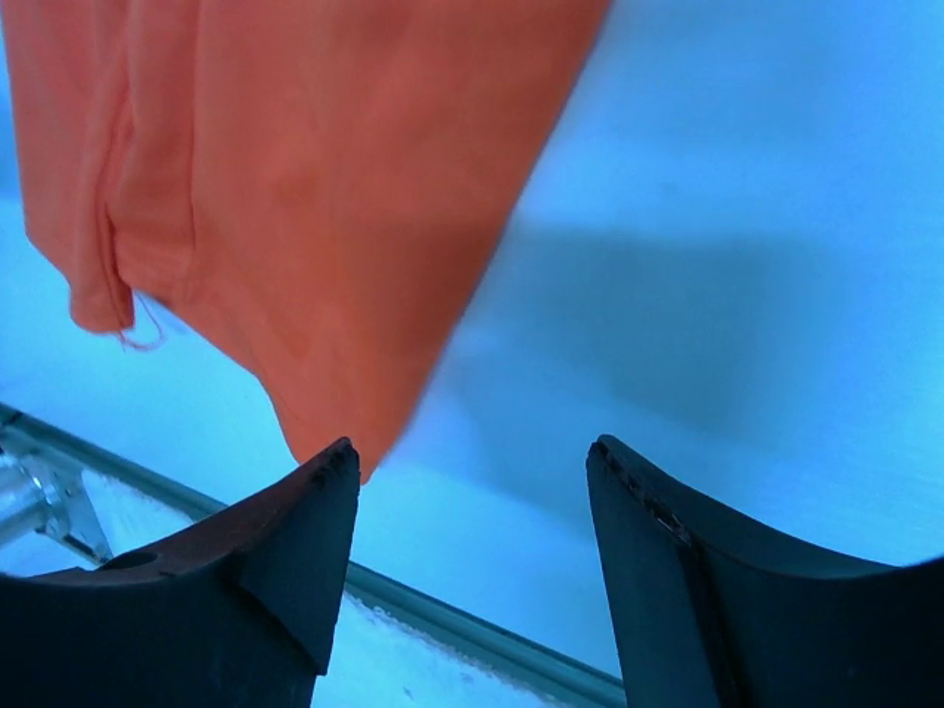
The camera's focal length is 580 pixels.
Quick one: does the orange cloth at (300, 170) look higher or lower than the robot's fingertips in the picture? Higher
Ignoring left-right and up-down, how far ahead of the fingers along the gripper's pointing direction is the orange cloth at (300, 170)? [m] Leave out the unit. 0.076
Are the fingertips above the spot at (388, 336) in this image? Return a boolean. False
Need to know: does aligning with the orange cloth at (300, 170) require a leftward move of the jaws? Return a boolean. True
